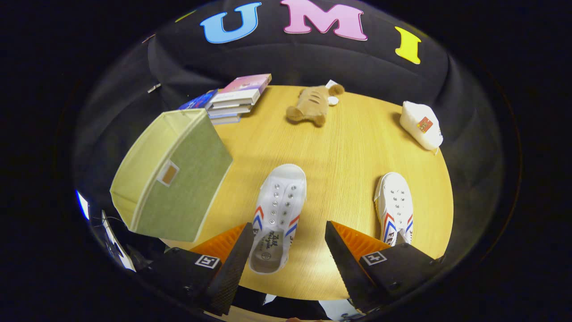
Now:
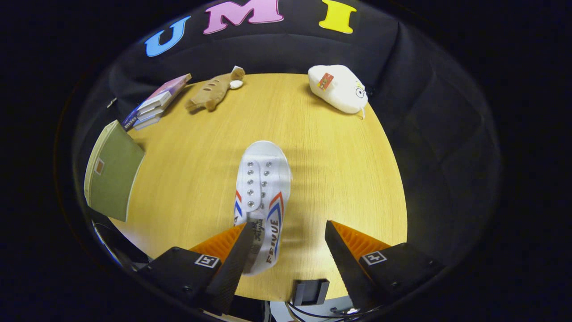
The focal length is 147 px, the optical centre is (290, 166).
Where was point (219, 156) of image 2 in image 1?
[349, 179]
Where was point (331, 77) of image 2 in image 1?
[430, 122]
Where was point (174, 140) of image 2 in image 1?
[279, 150]
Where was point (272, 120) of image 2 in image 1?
[382, 148]
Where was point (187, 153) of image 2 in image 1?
[309, 170]
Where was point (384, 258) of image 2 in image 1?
on the gripper
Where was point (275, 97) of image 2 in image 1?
[373, 124]
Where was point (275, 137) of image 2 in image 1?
[389, 167]
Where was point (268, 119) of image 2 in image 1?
[379, 147]
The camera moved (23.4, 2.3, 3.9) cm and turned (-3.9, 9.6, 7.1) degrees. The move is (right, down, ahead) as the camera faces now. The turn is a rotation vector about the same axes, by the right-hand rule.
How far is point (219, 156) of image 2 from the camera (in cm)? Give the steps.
Match in image 1: (349, 179)
Lens distortion: too large to triangulate
Depth by eye ≈ 29.1 cm
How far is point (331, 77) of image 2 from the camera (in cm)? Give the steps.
Match in image 1: (430, 122)
Lens distortion: too large to triangulate
Depth by eye ≈ 26.0 cm
